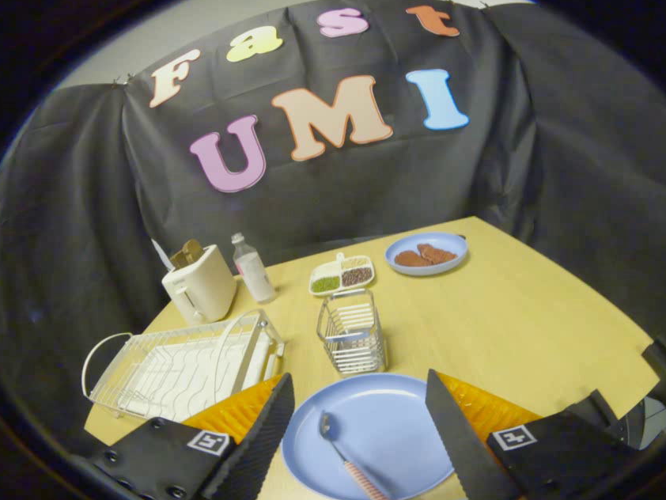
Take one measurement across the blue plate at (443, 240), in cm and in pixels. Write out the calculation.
Actual size ≈ 20.2 cm
Edges: (385, 254), (466, 254)
Apparent size = 466 - 385 = 81 px
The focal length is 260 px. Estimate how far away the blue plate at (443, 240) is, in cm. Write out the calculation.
Depth = focal length * actual size / apparent size = 260 * 20.2 / 81 = 64.8 cm
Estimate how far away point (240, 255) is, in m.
0.573
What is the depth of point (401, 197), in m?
0.860
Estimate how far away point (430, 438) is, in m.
0.232
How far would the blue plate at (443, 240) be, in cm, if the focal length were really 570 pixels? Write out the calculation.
Depth = focal length * actual size / apparent size = 570 * 20.2 / 81 = 142.1 cm
